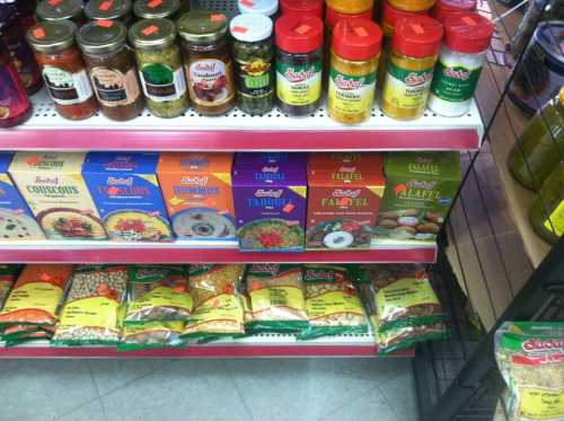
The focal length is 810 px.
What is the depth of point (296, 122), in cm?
115.7
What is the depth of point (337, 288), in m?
1.560
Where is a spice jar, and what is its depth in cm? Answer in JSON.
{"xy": [411, 67], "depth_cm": 108.1}
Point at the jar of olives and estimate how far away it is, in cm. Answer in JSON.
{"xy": [160, 67], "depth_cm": 109.7}
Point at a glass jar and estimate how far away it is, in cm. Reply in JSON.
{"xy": [208, 61], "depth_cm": 109.5}
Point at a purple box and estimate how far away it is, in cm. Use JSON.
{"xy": [270, 207], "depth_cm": 127.3}
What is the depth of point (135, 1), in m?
1.149
